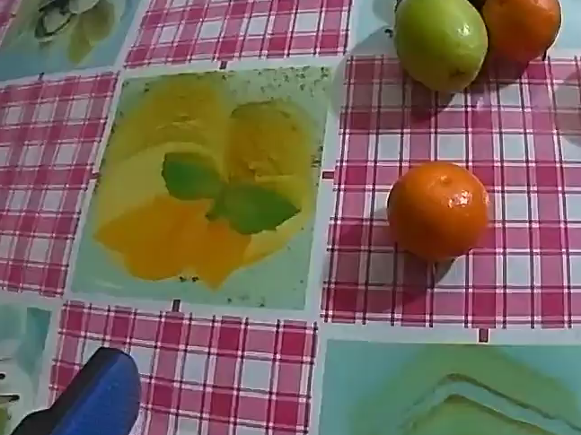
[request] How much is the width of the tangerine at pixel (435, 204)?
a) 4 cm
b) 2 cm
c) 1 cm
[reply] a
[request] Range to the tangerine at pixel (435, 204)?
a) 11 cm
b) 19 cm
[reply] b
